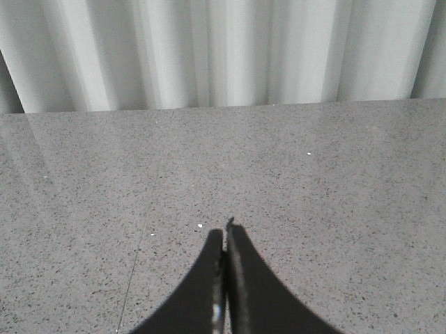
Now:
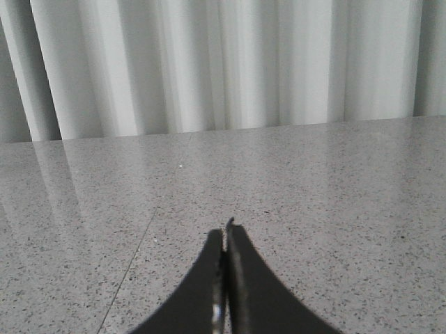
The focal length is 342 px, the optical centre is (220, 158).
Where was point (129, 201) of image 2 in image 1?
[105, 236]
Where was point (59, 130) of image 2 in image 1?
[20, 102]
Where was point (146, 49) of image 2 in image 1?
[117, 11]
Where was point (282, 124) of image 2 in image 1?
[272, 103]
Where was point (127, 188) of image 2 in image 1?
[101, 211]
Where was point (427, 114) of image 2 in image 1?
[426, 96]
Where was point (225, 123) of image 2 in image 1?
[209, 98]
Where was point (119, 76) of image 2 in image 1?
[85, 45]
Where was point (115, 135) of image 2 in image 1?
[85, 109]
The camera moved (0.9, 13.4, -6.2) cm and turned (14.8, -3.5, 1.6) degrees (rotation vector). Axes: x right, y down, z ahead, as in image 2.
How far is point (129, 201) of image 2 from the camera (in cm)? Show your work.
In image 1: (105, 236)
Lens distortion: small
Without the rotation = (105, 236) rotated by (-14.8, 3.5, -1.6) degrees = (121, 338)
Parallax in y = 338 - 201 = 137 px
Pixels from centre = 338 - 158 = 180 px
Depth = (focal length * move down - pixels from centre * move ahead) / parallax = (342 * 13.4 - 180 * (-6.2)) / 137 = (4582.8 - (-1116)) / 137 = 5698.8 / 137 = 41.6 cm
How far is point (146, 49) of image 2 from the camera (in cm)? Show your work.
In image 1: (117, 11)
Lens distortion: small
Without the rotation = (117, 11) rotated by (-14.8, 3.5, -1.6) degrees = (143, 111)
Parallax in y = 111 - 49 = 62 px
Pixels from centre = 111 - 158 = -47 px
Depth = (focal length * move down - pixels from centre * move ahead) / parallax = (342 * 13.4 - (-47) * (-6.2)) / 62 = (4582.8 - 291.4) / 62 = 4291.4 / 62 = 69.2 cm
